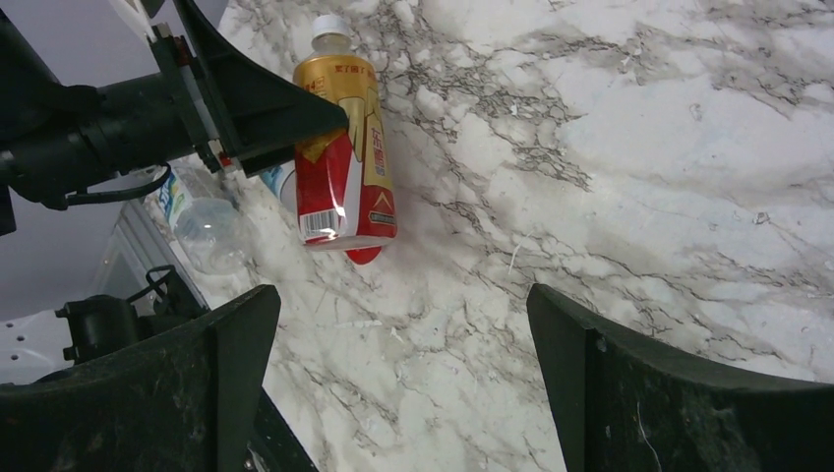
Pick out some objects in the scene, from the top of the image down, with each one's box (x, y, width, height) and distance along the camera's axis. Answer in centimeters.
clear plastic bottle: [159, 163, 94, 111], 48.3 cm
red object: [346, 247, 36, 19], 38.2 cm

